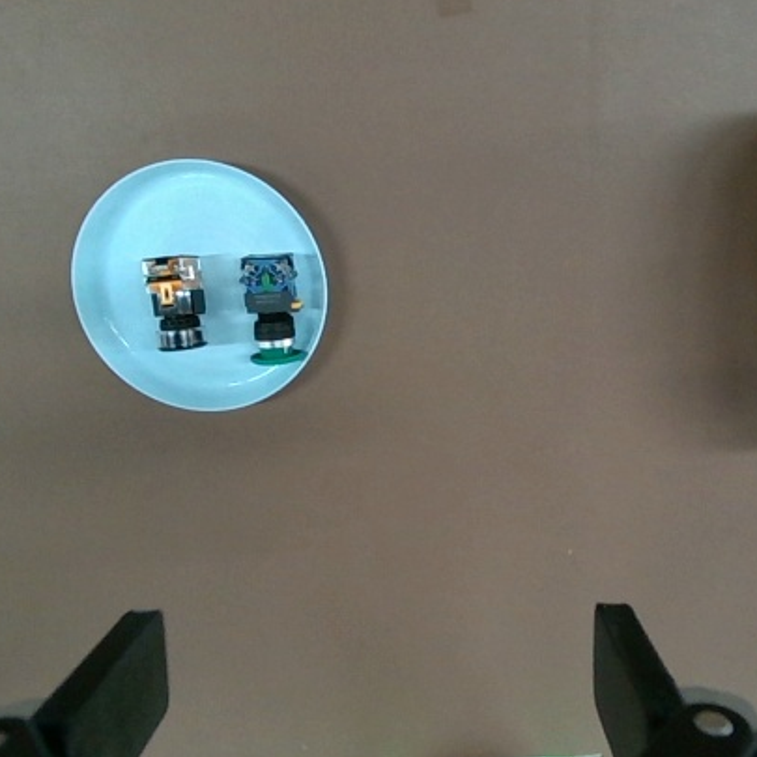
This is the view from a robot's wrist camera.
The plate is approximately 0.183 m in width.
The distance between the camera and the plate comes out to 0.522 m.
